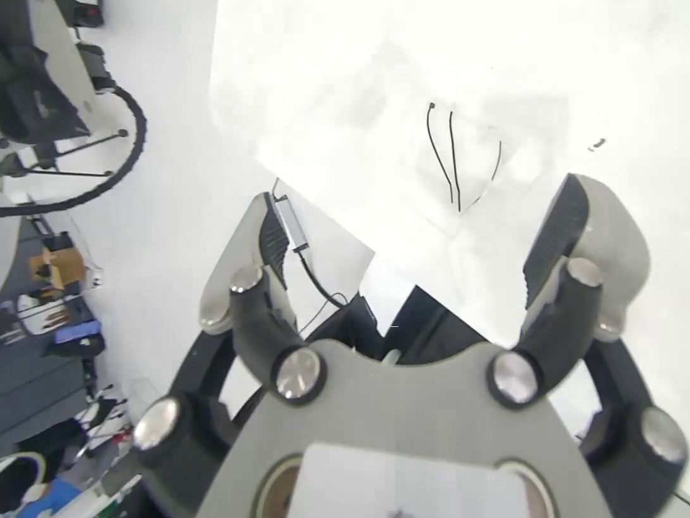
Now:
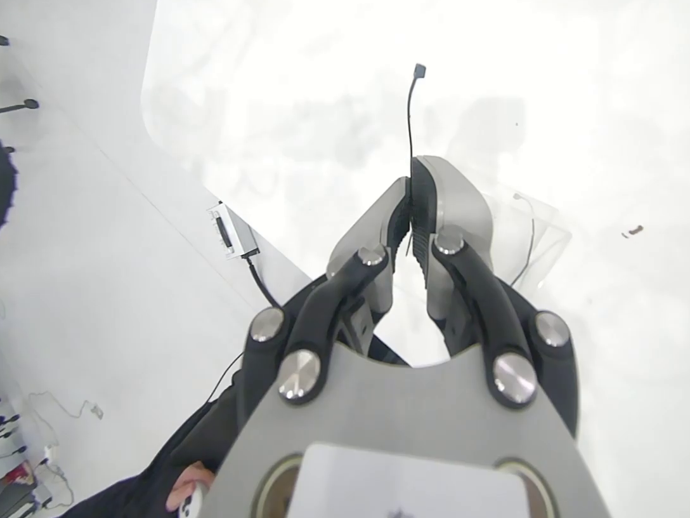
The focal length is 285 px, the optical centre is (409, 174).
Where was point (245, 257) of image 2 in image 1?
[297, 251]
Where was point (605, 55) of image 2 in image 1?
[558, 0]
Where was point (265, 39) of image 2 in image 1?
[299, 35]
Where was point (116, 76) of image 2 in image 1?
[188, 101]
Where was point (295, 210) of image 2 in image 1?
[329, 170]
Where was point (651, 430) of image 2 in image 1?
[636, 327]
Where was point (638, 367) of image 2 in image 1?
hidden
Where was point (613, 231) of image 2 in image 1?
[581, 149]
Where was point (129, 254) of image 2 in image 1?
[204, 253]
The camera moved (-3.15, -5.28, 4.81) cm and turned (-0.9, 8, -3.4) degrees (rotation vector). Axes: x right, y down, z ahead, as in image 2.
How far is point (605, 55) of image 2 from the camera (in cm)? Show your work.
In image 1: (558, 0)
Lens distortion: small
With the camera's turn undone = (558, 0) rotated by (0.9, -8, 3.4) degrees = (521, 12)
Disparity in x = 521 − 605 = -84 px
Pixels from centre = 521 − 409 = 112 px
Depth = (focal length × move right − pixels from centre × move ahead) ÷ disparity = (285 × (-3.15) − 112 × 4.81) ÷ (-84) = (-897.75 − 538.72) ÷ (-84) = -1436.47 ÷ (-84) = 17.1 cm
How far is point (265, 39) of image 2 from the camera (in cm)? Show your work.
In image 1: (299, 35)
Lens distortion: small
With the camera's turn undone = (299, 35) rotated by (0.9, -8, 3.4) degrees = (259, 12)
Disparity in y = 12 − 39 = -27 px
Pixels from centre = 12 − 174 = -162 px
Depth = (focal length × move down − pixels from centre × move ahead) ÷ disparity = (285 × (-5.28) − (-162) × 4.81) ÷ (-27) = (-1504.8 − (-779.22)) ÷ (-27) = -725.58 ÷ (-27) = 26.9 cm
